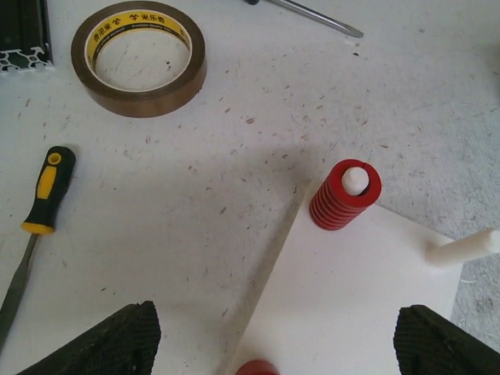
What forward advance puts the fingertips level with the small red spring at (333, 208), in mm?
The axial distance from the jaws to the small red spring at (333, 208) is 102 millimetres.
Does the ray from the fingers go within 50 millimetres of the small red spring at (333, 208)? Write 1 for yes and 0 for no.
1
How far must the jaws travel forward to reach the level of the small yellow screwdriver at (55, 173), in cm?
The forward distance from the fingertips along the tool axis to the small yellow screwdriver at (55, 173) is 13.4 centimetres.
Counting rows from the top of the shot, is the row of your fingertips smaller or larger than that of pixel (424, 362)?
The row number is smaller for the fingertips.
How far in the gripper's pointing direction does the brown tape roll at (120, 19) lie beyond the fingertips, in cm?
Along the gripper's pointing direction, the brown tape roll at (120, 19) lies ahead of the fingertips by 23.4 centimetres.
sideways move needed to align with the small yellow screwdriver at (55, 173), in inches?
The left-right offset of the small yellow screwdriver at (55, 173) with respect to the end effector is 5.9 inches to the left.
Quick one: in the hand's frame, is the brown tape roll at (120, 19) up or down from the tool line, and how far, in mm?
The gripper's vertical error to the brown tape roll at (120, 19), expressed in its own frame, is 94 millimetres up.
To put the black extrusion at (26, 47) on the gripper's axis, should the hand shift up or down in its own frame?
In the gripper's own frame, pointing straight at the black extrusion at (26, 47) requires the gripper to move up.
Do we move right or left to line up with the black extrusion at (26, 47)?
Aligning the TCP with the black extrusion at (26, 47) requires a shift to the left.
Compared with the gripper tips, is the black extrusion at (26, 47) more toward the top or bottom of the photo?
The black extrusion at (26, 47) is nearer the top of the photo than the gripper tips.
